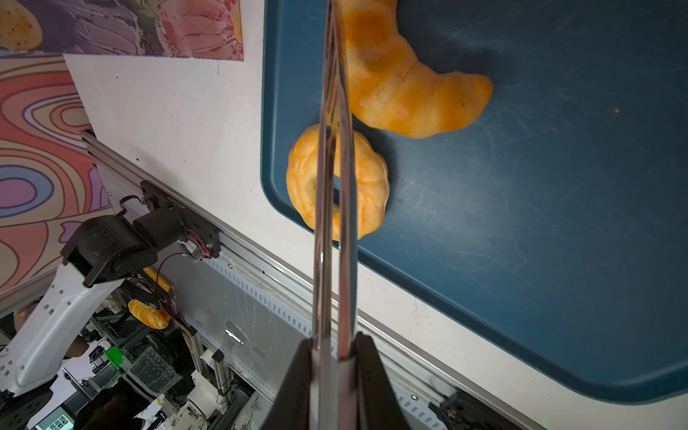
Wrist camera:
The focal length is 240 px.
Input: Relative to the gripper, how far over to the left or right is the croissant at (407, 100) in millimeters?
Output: right: 43
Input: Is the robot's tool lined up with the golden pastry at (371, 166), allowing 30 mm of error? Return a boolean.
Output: false
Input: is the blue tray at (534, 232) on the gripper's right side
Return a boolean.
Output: true
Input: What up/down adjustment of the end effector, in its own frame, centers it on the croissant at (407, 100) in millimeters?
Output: up: 81
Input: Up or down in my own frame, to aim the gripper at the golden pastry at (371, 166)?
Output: up
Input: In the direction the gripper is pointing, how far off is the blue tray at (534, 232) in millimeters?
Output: 91
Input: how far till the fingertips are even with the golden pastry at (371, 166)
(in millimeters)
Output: 123
